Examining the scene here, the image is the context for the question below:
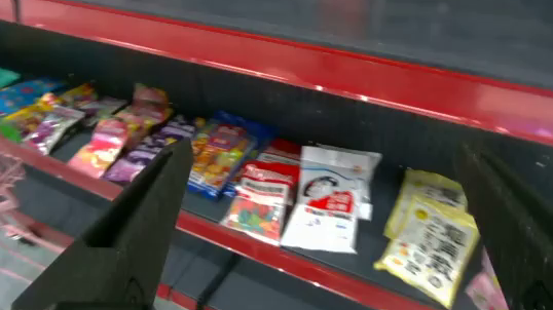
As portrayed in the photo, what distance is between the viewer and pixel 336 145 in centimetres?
80.3

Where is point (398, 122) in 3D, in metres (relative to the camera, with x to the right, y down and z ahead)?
(0.253, -0.067, 0.690)

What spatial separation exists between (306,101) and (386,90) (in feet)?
1.519

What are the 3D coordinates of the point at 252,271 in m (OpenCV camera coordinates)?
(-0.071, 0.354, 1.025)

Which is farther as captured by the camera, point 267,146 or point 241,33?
point 267,146

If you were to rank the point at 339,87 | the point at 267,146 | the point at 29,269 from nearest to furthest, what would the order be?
the point at 339,87 < the point at 267,146 < the point at 29,269

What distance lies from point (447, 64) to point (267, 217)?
1.521 ft

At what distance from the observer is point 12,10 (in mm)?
487

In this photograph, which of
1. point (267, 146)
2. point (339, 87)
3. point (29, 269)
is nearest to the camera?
point (339, 87)

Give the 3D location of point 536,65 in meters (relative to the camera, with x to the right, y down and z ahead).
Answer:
(0.224, -0.078, 0.280)

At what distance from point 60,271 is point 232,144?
735mm

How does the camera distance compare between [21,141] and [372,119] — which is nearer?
[372,119]

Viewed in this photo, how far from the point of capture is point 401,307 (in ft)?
1.877

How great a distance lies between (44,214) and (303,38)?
1.297 m

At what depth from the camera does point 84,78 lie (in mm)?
1103

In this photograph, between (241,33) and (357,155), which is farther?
(357,155)

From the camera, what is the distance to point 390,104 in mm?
305

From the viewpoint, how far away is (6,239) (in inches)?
51.13

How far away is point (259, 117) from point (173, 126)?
9.10 inches

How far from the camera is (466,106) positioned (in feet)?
0.910

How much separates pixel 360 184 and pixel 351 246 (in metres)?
0.128

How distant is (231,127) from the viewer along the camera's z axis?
0.845 metres

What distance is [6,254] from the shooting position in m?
1.269
